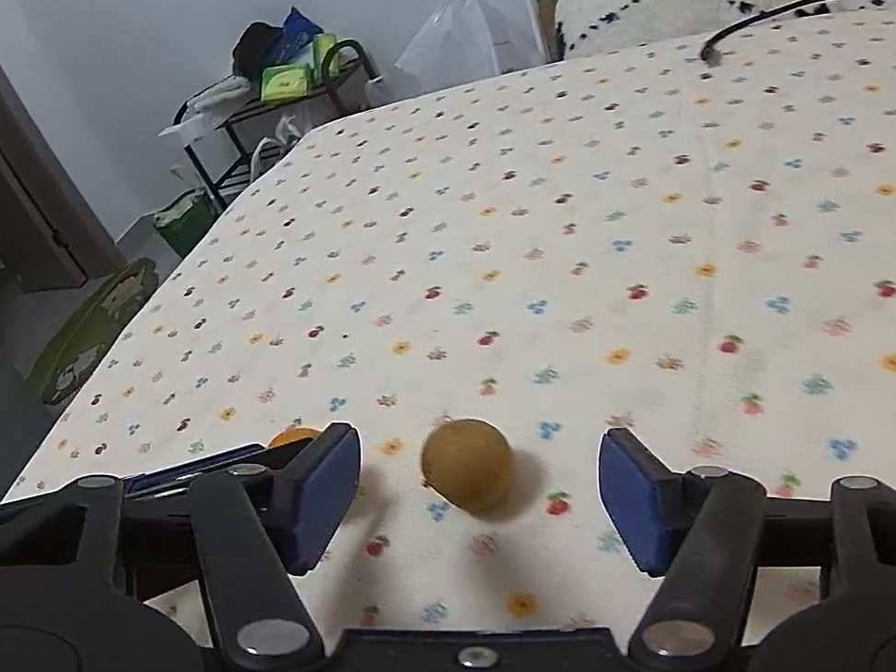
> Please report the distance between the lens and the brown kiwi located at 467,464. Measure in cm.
18.2 cm
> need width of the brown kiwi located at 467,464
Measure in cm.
2.8 cm
